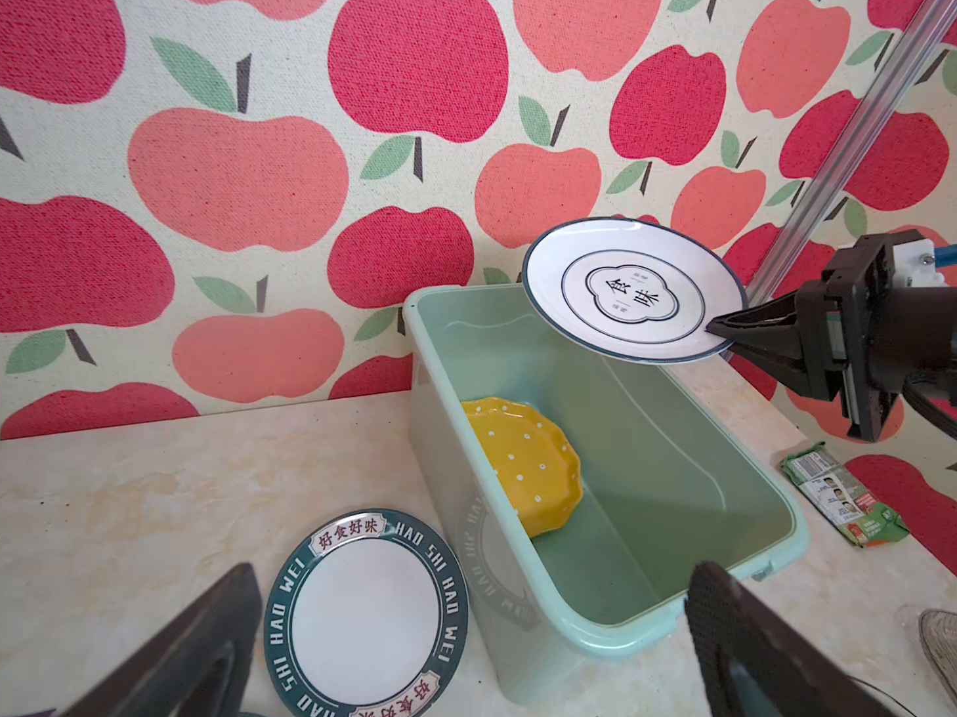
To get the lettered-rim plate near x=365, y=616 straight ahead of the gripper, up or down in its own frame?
Down.

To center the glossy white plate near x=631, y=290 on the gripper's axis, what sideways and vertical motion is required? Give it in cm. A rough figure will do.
Right by 14cm, down by 5cm.

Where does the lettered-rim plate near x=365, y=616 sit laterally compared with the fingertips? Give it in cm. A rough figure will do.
Left by 10cm.

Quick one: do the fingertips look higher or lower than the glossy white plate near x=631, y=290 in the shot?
Lower.

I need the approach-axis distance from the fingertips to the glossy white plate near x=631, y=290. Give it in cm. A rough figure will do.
~28cm.

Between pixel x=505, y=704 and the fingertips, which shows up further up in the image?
The fingertips.

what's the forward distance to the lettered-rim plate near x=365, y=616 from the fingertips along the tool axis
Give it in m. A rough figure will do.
~0.20m.

